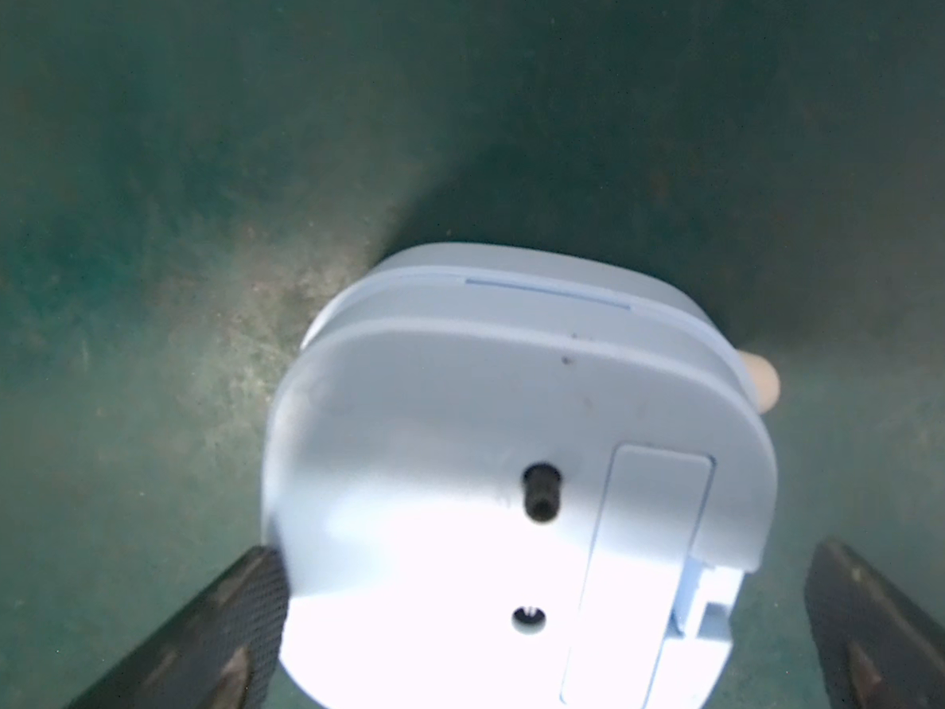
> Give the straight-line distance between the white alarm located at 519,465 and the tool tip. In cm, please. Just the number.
2.3
